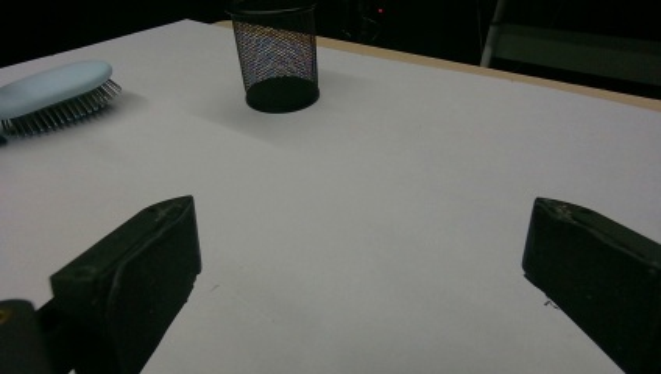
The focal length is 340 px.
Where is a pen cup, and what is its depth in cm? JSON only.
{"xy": [273, 24], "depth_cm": 29.8}
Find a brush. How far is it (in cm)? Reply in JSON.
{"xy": [63, 94], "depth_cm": 31.9}
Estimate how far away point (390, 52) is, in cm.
55.5
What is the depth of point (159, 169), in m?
0.285
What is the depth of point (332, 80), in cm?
41.6
